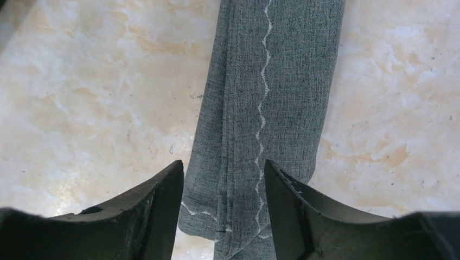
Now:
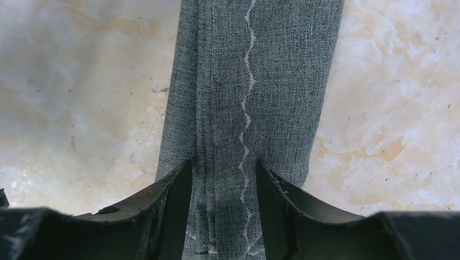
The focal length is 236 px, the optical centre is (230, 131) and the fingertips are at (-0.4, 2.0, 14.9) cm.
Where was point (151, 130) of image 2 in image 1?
[187, 128]
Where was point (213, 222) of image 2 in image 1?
[231, 206]
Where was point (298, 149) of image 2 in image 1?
[305, 147]
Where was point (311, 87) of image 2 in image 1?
[314, 95]
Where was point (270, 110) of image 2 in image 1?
[281, 113]
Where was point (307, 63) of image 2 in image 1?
[311, 75]
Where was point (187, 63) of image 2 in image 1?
[218, 75]
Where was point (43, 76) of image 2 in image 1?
[114, 84]
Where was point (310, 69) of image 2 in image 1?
[313, 81]
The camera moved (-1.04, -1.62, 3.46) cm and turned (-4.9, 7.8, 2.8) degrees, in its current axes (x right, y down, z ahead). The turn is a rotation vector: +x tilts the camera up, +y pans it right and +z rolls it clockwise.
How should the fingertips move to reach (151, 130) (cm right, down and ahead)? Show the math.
In image 1: (187, 128)
Lens distortion: small
Corrected for the turn = (187, 128) rotated by (4.9, -7.8, -2.8) degrees = (152, 110)
Disparity in y = 110 - 130 = -20 px
Pixels from centre = 110 - 131 = -21 px
Depth = (focal length * move down - pixels from centre * move ahead) / disparity = (236 * (-1.62) - (-21) * 3.46) / (-20) = (-382.32 - (-72.66)) / (-20) = -309.66 / (-20) = 15.5 cm
Right of the camera = (x - centre x) * depth / focal length = (151 - 230) * 15.5 / 236 = -5.2 cm
Down from the camera = (y - centre y) * depth / focal length = (130 - 131) * 15.5 / 236 = -0.1 cm
From the fingertips = (right, down, depth) - fingertips = (-5.2, -0.1, 15.5) - (-0.4, 2.0, 14.9) = (-4.8, -2.1, 0.6) cm
Between the fingers? no
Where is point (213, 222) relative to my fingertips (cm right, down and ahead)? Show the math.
In image 1: (231, 206)
Lens distortion: small
Corrected for the turn = (231, 206) rotated by (4.9, -7.8, -2.8) degrees = (202, 185)
Disparity in y = 185 - 222 = -37 px
Pixels from centre = 185 - 131 = 54 px
Depth = (focal length * move down - pixels from centre * move ahead) / disparity = (236 * (-1.62) - 54 * 3.46) / (-37) = (-382.32 - 186.84) / (-37) = -569.16 / (-37) = 15.4 cm
Right of the camera = (x - centre x) * depth / focal length = (213 - 230) * 15.4 / 236 = -1.1 cm
Down from the camera = (y - centre y) * depth / focal length = (222 - 131) * 15.4 / 236 = 5.9 cm
From the fingertips = (right, down, depth) - fingertips = (-1.1, 5.9, 15.4) - (-0.4, 2.0, 14.9) = (-0.7, 3.9, 0.5) cm
Between the fingers? no
